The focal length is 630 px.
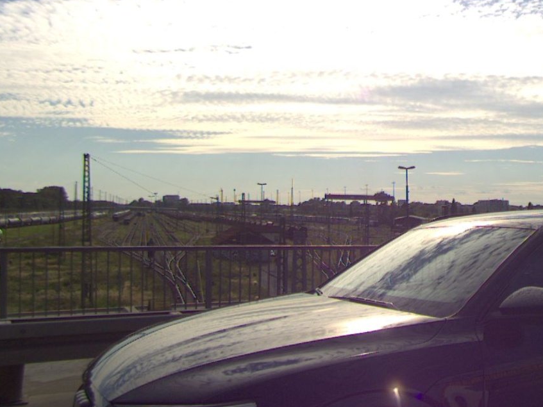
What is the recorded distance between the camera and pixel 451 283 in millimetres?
4342

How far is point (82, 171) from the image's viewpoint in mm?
59557

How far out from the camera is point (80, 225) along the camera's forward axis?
5956 cm

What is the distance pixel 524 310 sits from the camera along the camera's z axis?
2.51 metres

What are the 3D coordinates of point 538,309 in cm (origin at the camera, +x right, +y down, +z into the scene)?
(111, 42, 246)

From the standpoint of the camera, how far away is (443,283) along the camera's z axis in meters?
4.47

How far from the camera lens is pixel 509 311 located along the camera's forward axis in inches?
99.3

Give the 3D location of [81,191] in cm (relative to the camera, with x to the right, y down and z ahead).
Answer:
(-1602, -93, 5953)

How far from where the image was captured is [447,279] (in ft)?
14.5

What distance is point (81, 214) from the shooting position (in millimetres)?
59471

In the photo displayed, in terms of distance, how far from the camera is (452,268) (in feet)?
14.5
